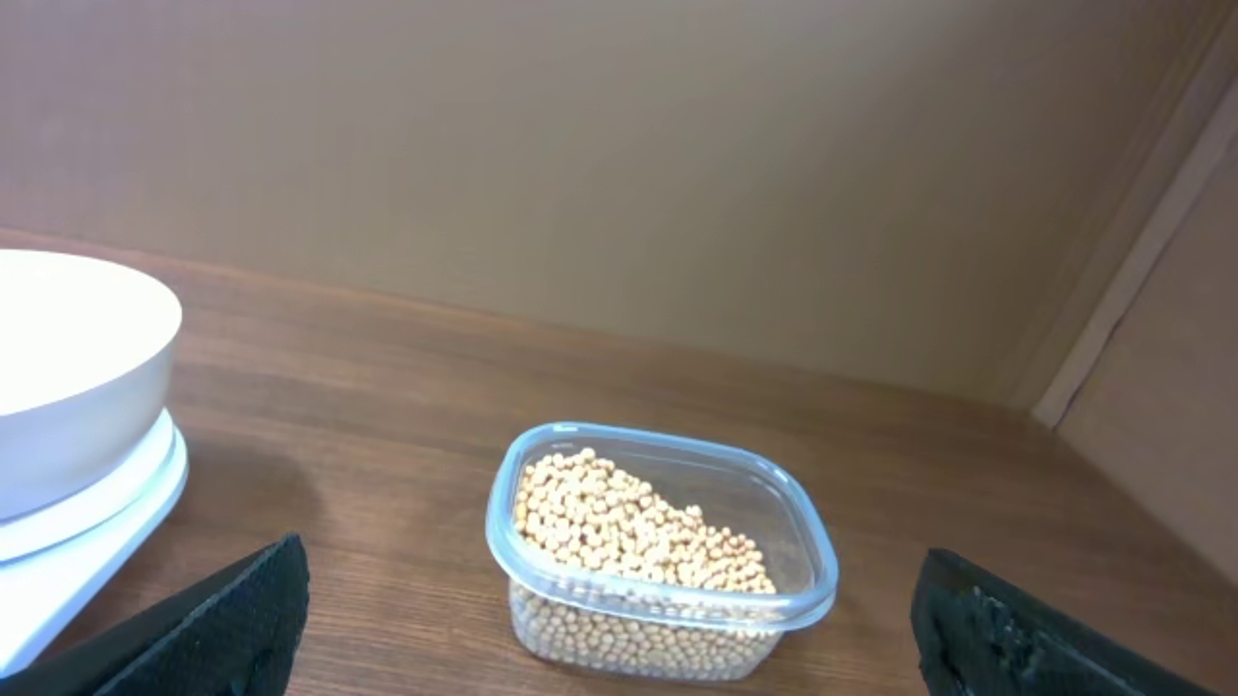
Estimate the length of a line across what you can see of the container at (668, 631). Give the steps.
Physical size ≈ 15.3 cm
Edge pixels: (486, 531), (837, 581)
Size in pixels = √((837 - 486)² + (581 - 531)²) = 355 px
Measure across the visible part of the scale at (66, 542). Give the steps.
Physical size ≈ 3.9 cm
Edge pixels: (43, 506), (113, 572)
Size in pixels = √((113 - 43)² + (572 - 506)²) = 96 px
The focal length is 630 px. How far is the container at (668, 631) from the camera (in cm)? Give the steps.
Depth = focal length × physical size / size in pixels = 630 × 15.3 / 355 = 27.2 cm
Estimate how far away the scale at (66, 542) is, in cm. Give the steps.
Depth = focal length × physical size / size in pixels = 630 × 3.9 / 96 = 25.6 cm
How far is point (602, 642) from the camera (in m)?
0.272
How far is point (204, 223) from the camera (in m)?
0.585
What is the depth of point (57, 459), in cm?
24.5
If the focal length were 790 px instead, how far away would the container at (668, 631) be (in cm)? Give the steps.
Depth = focal length × physical size / size in pixels = 790 × 15.3 / 355 = 34.0 cm
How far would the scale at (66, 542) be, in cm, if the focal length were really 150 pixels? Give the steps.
Depth = focal length × physical size / size in pixels = 150 × 3.9 / 96 = 6.1 cm
